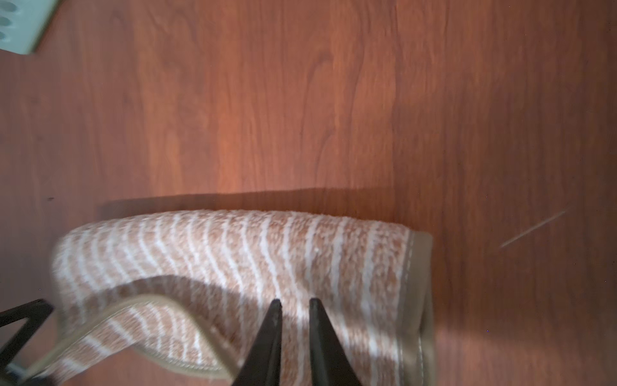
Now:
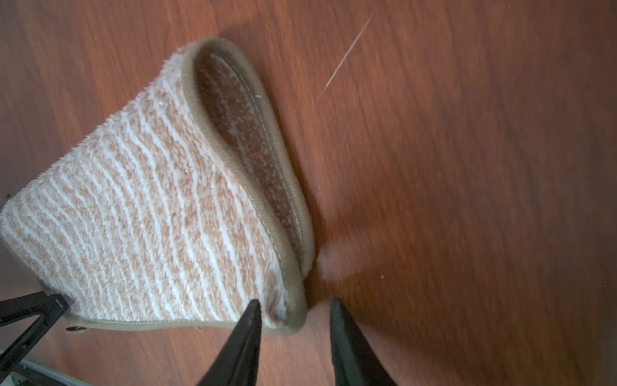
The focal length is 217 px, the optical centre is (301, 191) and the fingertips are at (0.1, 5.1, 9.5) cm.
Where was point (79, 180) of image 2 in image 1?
[178, 250]
